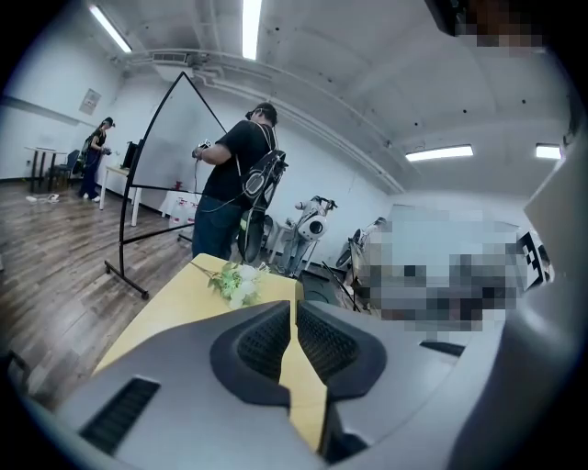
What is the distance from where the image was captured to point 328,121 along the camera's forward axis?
2.673 metres

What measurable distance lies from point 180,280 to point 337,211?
3554mm

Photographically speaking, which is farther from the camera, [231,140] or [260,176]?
[260,176]

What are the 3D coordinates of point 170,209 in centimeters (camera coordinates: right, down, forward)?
(-258.5, -50.3, 236.4)

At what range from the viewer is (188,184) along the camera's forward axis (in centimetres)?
129.9

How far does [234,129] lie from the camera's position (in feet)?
2.665

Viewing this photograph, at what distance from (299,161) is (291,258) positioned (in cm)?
220.0

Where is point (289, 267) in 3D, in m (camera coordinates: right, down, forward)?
(-0.058, 0.609, 2.440)

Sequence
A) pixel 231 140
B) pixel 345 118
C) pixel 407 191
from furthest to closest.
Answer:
1. pixel 407 191
2. pixel 345 118
3. pixel 231 140

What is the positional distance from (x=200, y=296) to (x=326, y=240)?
11.174ft

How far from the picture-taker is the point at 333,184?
3329 millimetres

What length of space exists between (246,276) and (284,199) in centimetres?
288.8

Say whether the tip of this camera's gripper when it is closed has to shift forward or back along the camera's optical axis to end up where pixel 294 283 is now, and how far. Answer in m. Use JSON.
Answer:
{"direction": "forward", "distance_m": 0.528}

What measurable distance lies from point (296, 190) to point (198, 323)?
3248 mm

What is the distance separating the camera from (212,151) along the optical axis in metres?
0.785

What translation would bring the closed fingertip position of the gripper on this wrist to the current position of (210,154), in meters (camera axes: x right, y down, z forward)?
(-0.562, -0.587, 0.678)

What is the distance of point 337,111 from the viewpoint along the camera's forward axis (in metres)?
2.393

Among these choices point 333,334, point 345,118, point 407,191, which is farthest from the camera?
point 407,191

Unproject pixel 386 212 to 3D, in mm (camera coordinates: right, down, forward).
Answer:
(2911, -659, 3865)

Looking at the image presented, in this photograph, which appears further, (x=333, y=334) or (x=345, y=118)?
(x=345, y=118)

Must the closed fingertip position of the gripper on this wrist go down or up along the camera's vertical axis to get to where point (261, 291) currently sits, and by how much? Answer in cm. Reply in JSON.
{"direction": "down", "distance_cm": 16.1}

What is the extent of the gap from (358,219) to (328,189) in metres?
1.248

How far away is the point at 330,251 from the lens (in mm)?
3632

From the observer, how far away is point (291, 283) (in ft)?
2.062

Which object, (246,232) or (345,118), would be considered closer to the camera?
(246,232)

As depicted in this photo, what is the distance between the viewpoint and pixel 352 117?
245.0 cm

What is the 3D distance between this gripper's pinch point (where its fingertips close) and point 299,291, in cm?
43.3
